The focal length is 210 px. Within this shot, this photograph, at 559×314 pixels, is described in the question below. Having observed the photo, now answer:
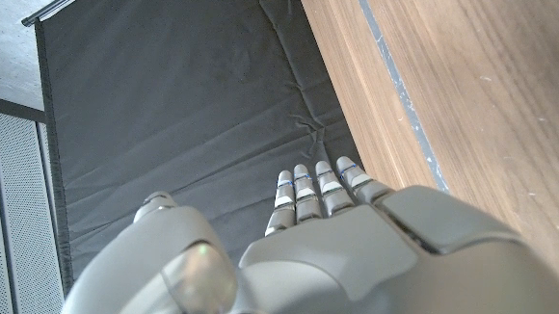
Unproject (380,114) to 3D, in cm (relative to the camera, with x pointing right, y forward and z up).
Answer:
(16.0, 34.6, 6.2)

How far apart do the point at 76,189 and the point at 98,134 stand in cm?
16.1

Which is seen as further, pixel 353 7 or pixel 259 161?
pixel 259 161

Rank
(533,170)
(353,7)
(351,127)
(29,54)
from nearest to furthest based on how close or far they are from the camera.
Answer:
(533,170)
(353,7)
(351,127)
(29,54)

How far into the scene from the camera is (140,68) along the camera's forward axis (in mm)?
662

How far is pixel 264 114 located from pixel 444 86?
41.7cm

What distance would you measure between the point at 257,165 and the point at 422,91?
38.8 cm

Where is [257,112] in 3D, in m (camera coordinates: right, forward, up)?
(-0.058, 0.573, 0.109)

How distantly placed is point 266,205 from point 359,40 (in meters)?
0.369

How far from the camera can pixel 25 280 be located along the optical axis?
3.239 feet

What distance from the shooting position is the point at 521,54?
0.440 feet

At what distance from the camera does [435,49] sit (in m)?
0.198

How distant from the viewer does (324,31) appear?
0.483 meters

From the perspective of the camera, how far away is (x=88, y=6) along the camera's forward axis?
0.746 meters

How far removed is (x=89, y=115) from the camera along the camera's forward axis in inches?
26.24

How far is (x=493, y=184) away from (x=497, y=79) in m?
0.081

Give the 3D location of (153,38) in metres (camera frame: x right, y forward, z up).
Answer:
(-0.389, 0.673, 0.337)

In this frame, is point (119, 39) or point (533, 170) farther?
point (119, 39)

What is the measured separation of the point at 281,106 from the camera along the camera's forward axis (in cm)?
56.5

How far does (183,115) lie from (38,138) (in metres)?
1.317

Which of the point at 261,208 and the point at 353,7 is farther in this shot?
the point at 261,208

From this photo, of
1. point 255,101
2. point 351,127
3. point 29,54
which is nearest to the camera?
point 351,127

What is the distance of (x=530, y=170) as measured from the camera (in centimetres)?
14.9
